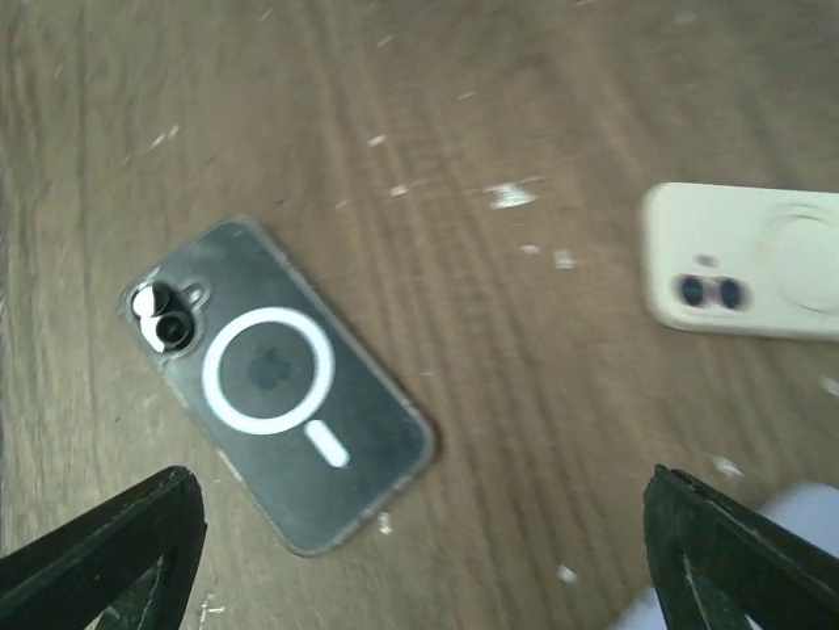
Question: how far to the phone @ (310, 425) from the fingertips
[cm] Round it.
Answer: roughly 13cm

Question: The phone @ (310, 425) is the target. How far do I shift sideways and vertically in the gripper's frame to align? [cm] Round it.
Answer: left: 5cm and down: 6cm

